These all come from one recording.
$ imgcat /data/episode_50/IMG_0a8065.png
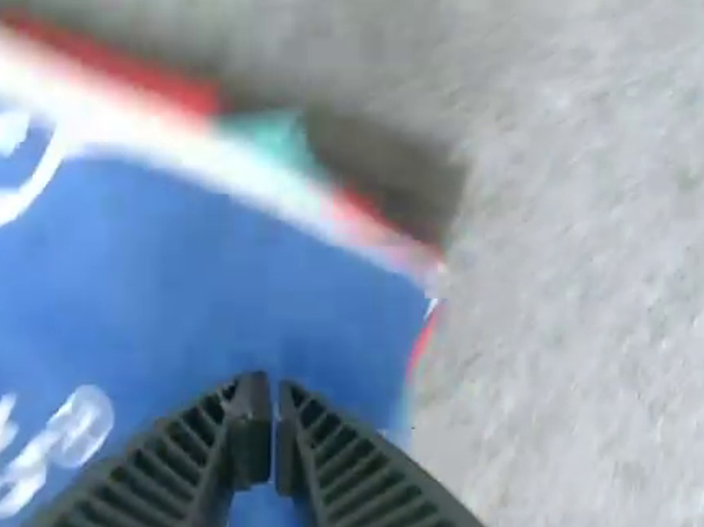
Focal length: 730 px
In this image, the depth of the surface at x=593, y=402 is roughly 10 in.
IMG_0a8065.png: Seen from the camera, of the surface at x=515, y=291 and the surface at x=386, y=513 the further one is the surface at x=515, y=291.
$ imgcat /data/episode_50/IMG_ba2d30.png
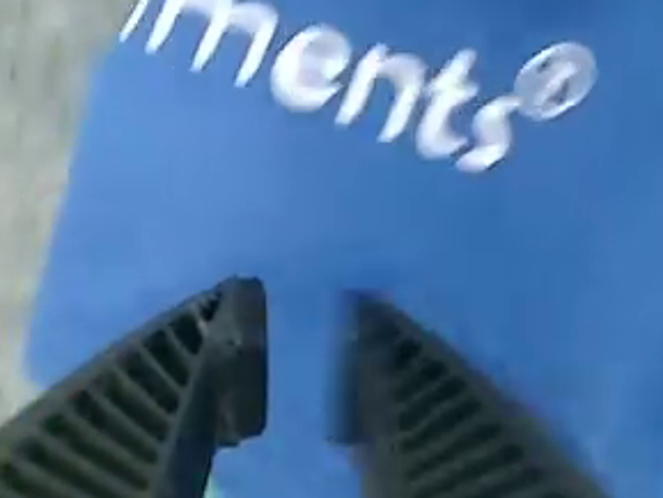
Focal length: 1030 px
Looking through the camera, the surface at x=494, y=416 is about 4 in away.
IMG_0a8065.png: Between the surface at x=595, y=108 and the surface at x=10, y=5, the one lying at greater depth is the surface at x=595, y=108.
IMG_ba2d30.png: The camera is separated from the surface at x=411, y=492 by 4 in.
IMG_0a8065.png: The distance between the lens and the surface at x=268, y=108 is 9 in.
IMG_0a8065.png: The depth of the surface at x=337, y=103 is 10 in.
